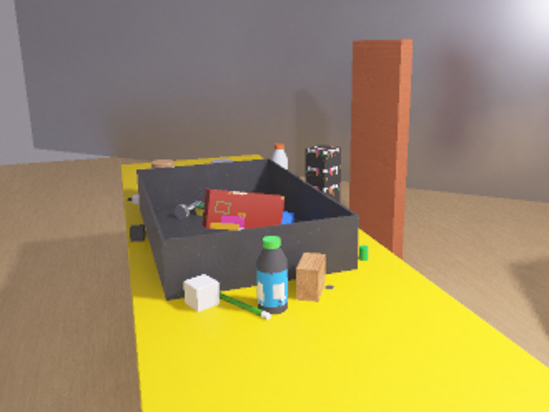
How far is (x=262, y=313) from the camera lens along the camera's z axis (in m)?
0.927

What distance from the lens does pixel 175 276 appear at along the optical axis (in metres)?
0.990

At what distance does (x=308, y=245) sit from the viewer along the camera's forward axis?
1062 millimetres

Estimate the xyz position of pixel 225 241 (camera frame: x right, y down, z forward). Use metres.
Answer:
(-0.094, 0.068, 1.002)

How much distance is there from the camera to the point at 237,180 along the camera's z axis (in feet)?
5.265

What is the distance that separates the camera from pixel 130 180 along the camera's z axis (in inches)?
73.83

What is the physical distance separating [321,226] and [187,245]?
0.271 metres

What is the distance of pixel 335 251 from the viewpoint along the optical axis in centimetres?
108.7

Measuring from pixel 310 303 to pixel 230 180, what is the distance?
27.57 inches

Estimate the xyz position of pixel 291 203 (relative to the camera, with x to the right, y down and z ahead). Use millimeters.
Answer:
(46, -6, 1452)

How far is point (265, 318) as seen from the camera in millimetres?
921

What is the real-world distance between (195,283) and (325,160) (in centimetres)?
54.3

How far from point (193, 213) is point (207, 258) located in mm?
506

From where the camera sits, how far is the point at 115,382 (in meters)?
1.875

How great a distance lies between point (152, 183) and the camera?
1.525m

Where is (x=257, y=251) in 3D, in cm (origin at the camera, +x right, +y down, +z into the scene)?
(-3.5, 8.9, 102.9)
